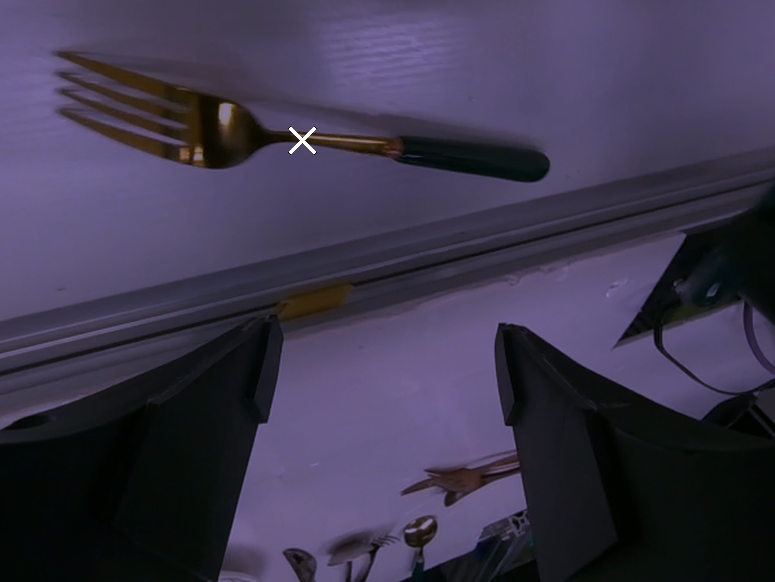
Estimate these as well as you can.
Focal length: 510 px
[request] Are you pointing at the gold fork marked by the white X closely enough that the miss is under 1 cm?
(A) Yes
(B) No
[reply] (B) No
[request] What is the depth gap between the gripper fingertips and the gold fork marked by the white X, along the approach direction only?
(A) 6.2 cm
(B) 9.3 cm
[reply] (A) 6.2 cm
